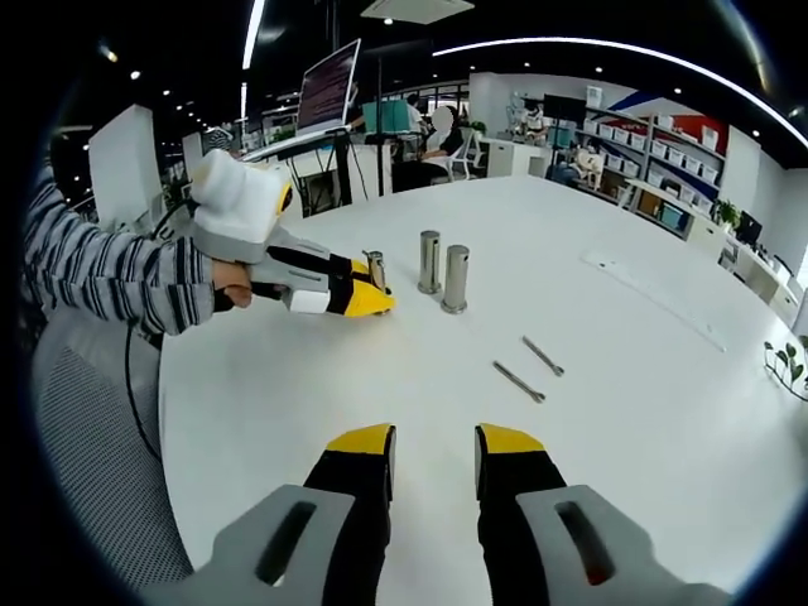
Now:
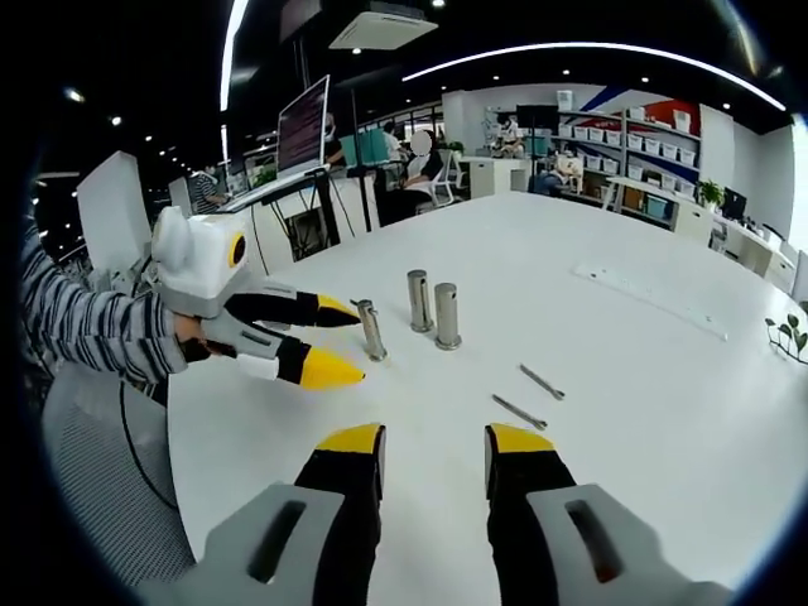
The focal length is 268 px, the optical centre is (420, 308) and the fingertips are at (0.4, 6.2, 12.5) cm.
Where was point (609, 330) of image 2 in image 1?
[612, 318]
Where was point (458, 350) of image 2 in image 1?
[463, 315]
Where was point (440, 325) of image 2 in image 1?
[447, 288]
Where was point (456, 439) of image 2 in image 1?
[454, 403]
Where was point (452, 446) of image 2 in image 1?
[449, 409]
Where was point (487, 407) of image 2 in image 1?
[488, 374]
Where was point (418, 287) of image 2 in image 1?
[430, 247]
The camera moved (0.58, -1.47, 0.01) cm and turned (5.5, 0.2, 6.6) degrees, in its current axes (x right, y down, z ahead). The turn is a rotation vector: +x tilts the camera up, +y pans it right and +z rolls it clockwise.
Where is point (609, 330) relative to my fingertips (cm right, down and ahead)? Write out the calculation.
Same point in image 1: (612, 318)
Lens distortion: too large to triangulate
Depth ≈ 25.5 cm
Right of the camera ≈ 21.9 cm
Down from the camera ≈ 2.5 cm
From the fingertips = (right, down, depth) - fingertips = (21.9, 2.5, 25.5) - (0.4, 6.2, 12.5) = (21.5, -3.7, 13.0) cm
Between the fingers? no
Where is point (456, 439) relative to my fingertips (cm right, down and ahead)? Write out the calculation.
Same point in image 1: (454, 403)
Lens distortion: too large to triangulate
Depth ≈ 17.9 cm
Right of the camera ≈ 2.6 cm
Down from the camera ≈ 9.6 cm
From the fingertips = (right, down, depth) - fingertips = (2.6, 9.6, 17.9) - (0.4, 6.2, 12.5) = (2.2, 3.4, 5.4) cm
Between the fingers? no
